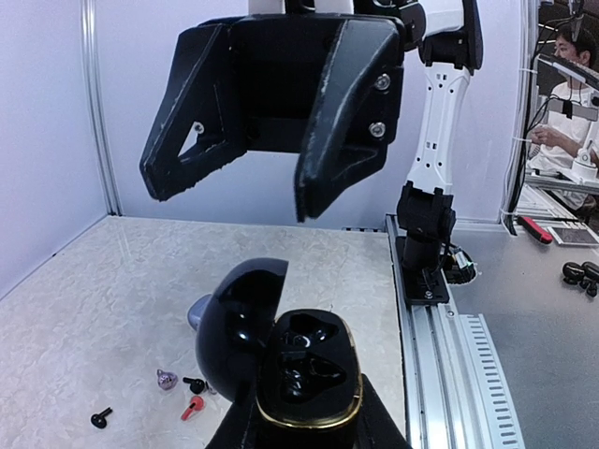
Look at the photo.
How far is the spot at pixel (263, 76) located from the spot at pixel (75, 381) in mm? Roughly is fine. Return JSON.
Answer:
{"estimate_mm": 422}
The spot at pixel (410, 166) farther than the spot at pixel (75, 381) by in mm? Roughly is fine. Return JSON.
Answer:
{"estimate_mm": 366}
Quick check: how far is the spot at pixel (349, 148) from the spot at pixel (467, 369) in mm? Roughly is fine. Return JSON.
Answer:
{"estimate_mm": 347}
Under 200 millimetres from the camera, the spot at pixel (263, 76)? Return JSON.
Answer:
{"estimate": true}
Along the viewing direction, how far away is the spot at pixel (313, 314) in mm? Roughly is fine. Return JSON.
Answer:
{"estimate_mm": 93}
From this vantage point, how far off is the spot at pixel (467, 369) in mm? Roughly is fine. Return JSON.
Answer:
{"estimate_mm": 342}
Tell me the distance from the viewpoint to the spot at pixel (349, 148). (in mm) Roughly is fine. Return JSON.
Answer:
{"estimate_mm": 133}
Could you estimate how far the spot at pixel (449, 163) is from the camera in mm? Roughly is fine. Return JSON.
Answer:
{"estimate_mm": 441}
